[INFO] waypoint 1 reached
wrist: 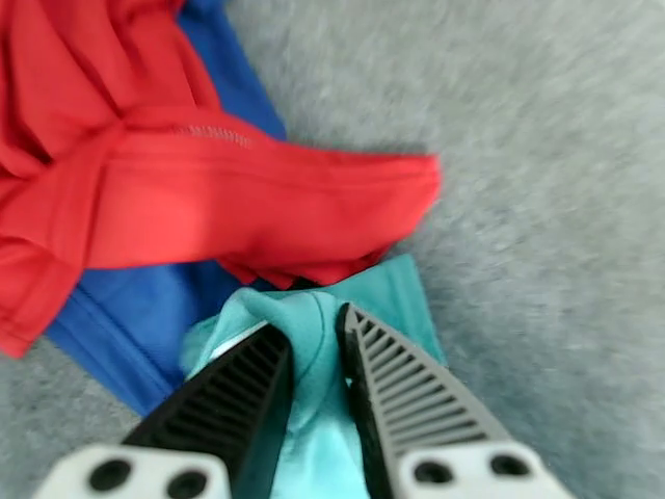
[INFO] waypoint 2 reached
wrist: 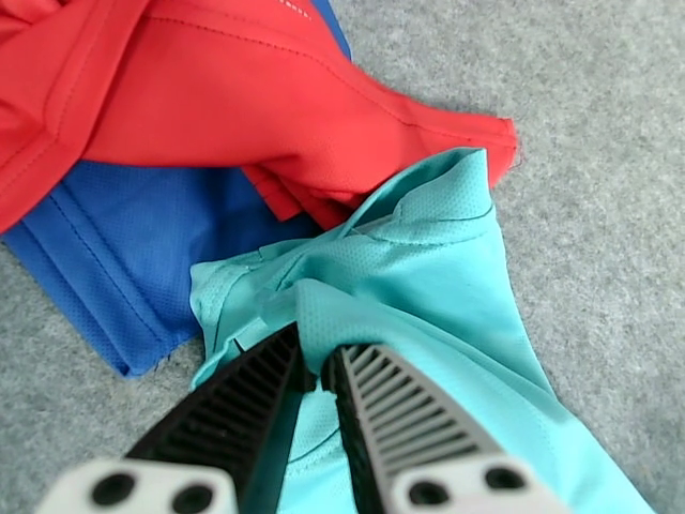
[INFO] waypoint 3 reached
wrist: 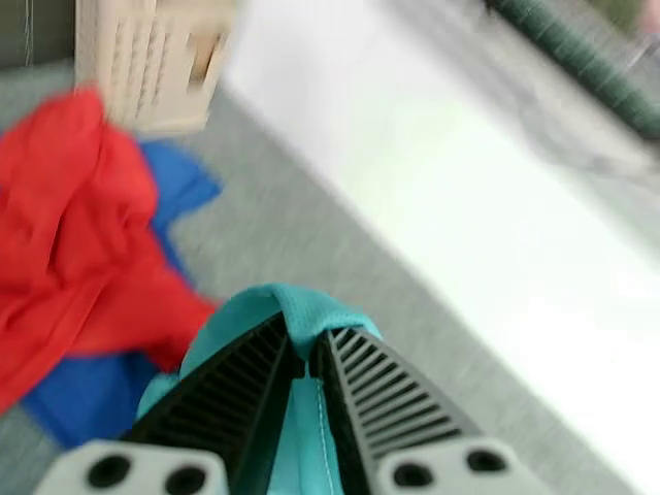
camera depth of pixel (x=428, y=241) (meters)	0.560
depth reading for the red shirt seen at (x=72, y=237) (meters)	0.367
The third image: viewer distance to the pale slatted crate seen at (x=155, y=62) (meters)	0.446
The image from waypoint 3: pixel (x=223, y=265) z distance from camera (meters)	0.476
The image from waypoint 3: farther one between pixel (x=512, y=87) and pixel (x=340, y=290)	pixel (x=340, y=290)
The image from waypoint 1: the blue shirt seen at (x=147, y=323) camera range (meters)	0.230
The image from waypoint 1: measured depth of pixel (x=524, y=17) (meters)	0.266
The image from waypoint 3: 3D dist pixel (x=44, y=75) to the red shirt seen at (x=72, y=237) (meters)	0.229
